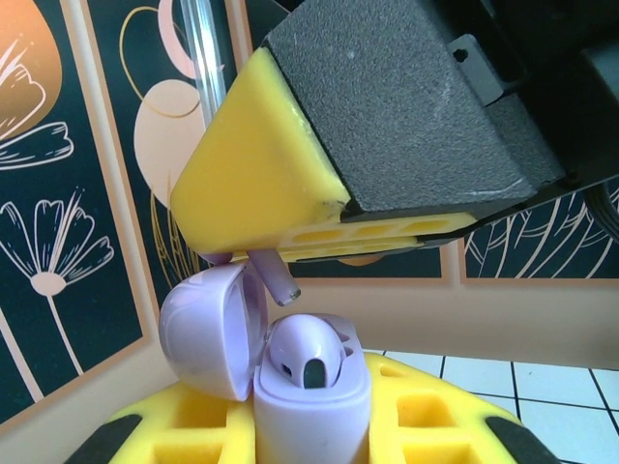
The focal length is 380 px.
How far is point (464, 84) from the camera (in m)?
0.070
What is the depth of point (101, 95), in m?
0.563
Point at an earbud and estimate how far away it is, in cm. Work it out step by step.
Location: (306, 348)
Edge pixels: (270, 338), (340, 363)
Span in the image = √((340 − 270)² + (363 − 338)²) = 74 px
True span ≈ 1.5 cm
Depth = focal length × true span ÷ span in the image = 380 × 1.5 ÷ 74 = 7.7 cm
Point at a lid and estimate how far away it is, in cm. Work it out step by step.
Location: (214, 313)
Edge pixels: (201, 390), (224, 264)
Span in the image = √((224 − 201)² + (390 − 264)²) = 128 px
True span ≈ 2.6 cm
Depth = focal length × true span ÷ span in the image = 380 × 2.6 ÷ 128 = 7.7 cm
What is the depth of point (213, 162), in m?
0.075
